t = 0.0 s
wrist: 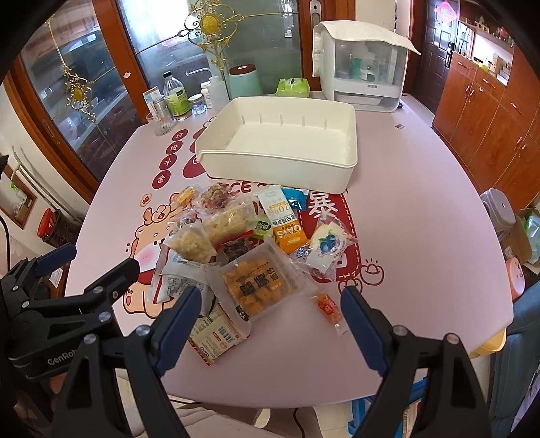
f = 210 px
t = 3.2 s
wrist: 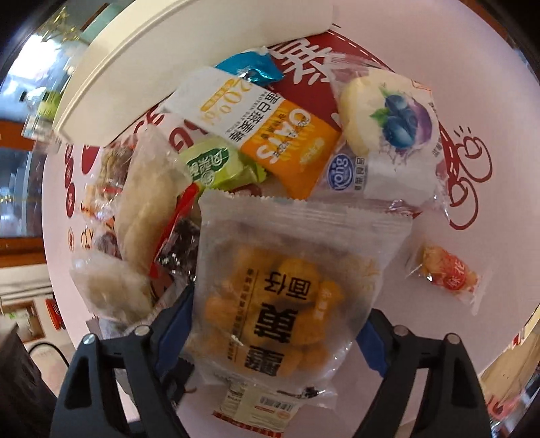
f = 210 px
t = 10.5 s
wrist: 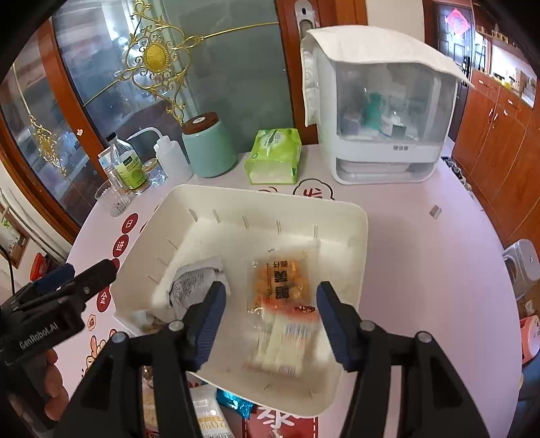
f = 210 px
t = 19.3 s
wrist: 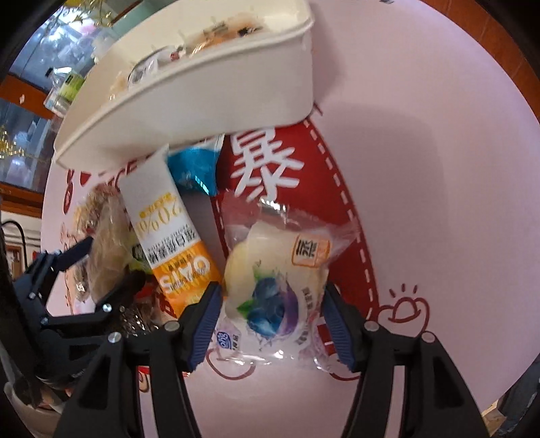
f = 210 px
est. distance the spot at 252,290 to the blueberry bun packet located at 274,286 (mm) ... 11
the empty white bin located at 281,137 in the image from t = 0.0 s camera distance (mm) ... 487
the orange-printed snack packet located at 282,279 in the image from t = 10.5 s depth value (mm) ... 251
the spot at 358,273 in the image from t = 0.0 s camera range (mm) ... 305
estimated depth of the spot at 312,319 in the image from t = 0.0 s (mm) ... 280
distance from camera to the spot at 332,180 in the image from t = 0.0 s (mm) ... 343
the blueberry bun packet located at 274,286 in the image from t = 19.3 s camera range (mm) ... 96
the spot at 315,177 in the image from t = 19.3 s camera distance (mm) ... 138
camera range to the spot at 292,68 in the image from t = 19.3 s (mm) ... 83
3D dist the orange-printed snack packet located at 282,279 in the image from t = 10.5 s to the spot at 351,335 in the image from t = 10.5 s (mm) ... 181
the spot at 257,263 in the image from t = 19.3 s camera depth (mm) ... 100
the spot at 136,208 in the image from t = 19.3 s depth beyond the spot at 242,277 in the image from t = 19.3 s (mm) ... 25
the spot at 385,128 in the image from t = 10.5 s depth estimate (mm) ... 280
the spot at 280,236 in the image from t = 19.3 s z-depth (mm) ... 101
